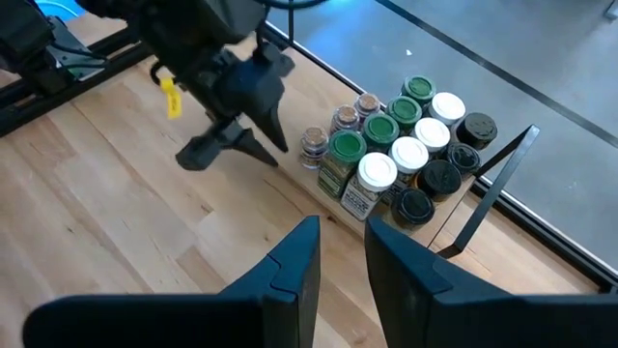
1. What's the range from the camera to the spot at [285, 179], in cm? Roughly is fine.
51 centimetres.
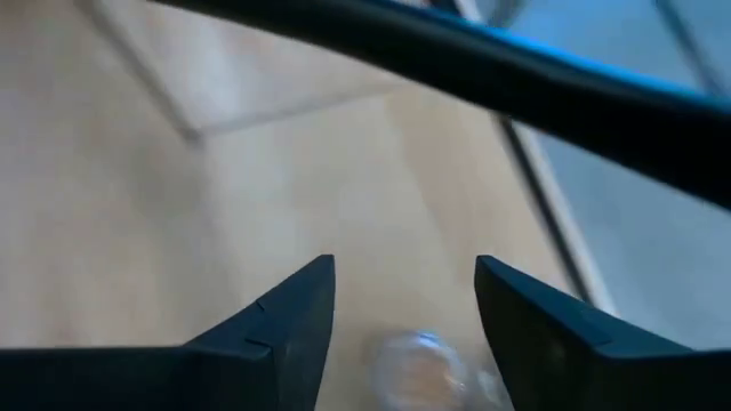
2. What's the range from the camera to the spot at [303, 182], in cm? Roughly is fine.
23 centimetres.
